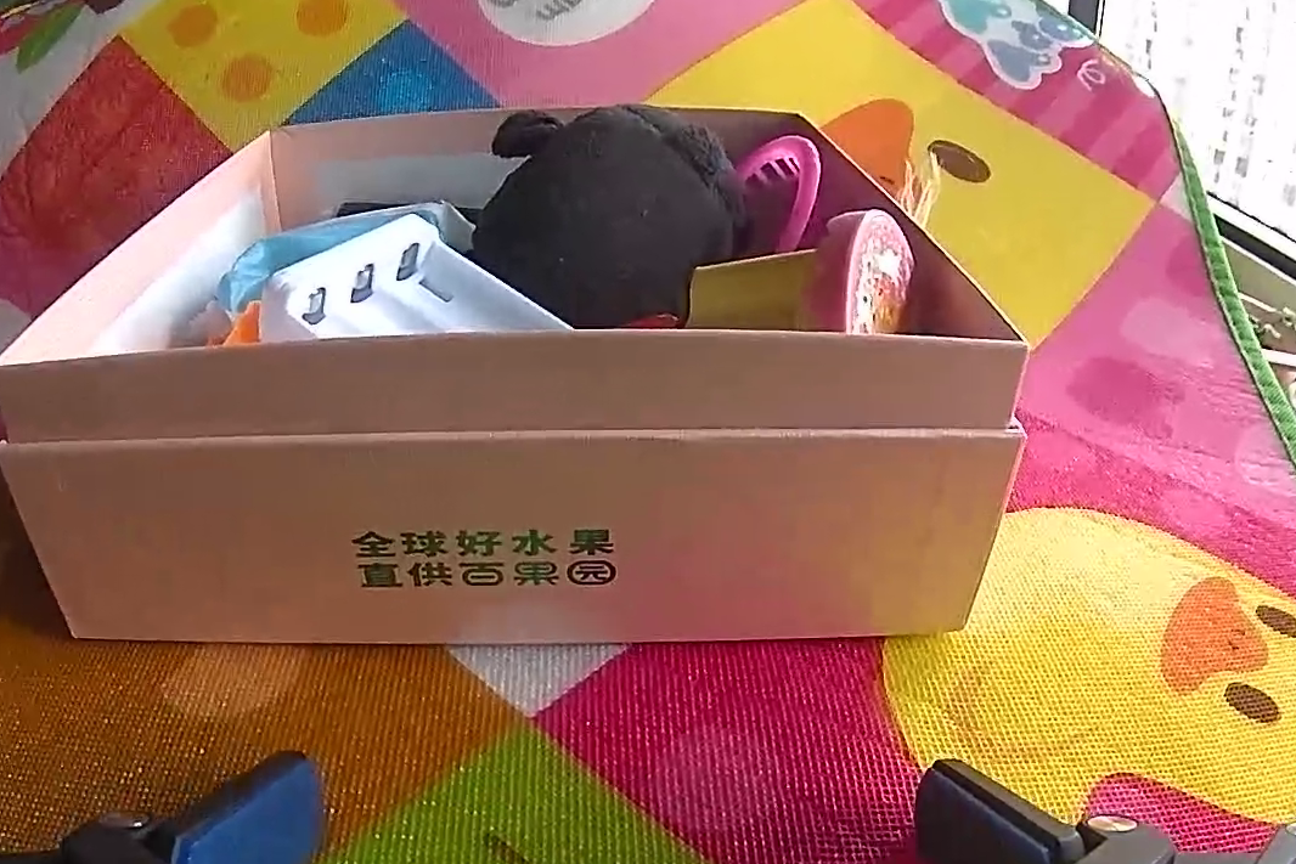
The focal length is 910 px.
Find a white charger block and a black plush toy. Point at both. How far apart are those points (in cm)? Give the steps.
White charger block: at (384, 281), depth ≈ 19.3 cm
Black plush toy: at (620, 198), depth ≈ 22.8 cm
Offset in the image plane ≈ 6.3 cm
Depth offset = 22.8 − 19.3 = 3.5 cm
Straight-line distance = √(offset in the image plane² + depth offset²) = √(6.3² + 3.5²) = 7.2 cm
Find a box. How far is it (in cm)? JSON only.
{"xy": [593, 484], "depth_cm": 16.1}
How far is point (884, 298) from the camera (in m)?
0.17
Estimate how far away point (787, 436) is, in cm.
15.7
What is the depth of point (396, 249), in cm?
19.7
